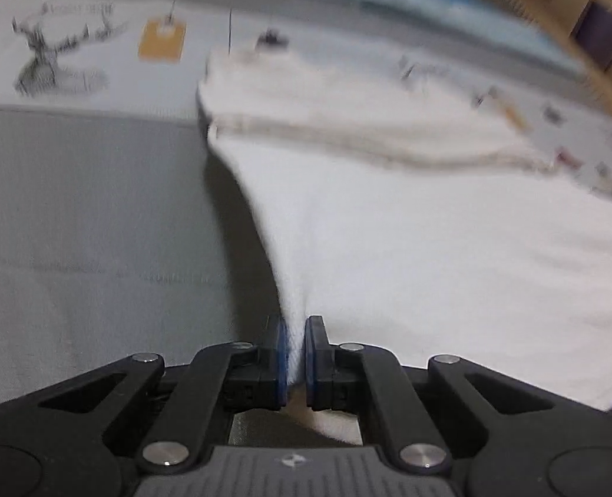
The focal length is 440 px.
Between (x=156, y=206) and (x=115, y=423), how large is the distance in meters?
0.34

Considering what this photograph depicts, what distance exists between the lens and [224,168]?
0.43 m

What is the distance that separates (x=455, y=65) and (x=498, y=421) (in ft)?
2.77

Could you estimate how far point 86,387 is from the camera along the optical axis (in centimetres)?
8.0

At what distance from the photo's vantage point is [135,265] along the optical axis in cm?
34.5

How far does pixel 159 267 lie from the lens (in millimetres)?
351

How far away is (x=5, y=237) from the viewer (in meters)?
0.32

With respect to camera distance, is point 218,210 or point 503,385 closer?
point 503,385

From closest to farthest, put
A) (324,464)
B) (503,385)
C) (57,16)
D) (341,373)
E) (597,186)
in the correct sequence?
(324,464) < (503,385) < (341,373) < (57,16) < (597,186)

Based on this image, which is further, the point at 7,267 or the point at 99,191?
the point at 99,191

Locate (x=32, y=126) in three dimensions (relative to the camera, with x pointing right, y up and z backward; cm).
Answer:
(-29.6, 12.7, -39.1)

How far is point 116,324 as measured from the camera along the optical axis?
31.0 centimetres

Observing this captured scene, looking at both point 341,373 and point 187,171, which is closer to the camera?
point 341,373

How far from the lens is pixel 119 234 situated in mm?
356

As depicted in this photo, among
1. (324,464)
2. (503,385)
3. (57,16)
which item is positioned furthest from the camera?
(57,16)

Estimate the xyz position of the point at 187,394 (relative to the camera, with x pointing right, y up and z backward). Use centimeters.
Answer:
(-2.3, -2.9, -8.0)

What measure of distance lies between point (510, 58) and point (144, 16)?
0.85 metres

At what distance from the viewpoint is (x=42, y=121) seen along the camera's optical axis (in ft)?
1.31

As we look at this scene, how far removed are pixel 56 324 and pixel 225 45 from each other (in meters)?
0.46

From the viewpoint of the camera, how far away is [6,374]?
0.26 meters

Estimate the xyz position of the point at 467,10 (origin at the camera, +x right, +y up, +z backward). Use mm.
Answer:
(448, 642, -1007)

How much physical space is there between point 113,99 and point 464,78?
0.62 m

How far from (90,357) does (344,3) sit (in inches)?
32.11
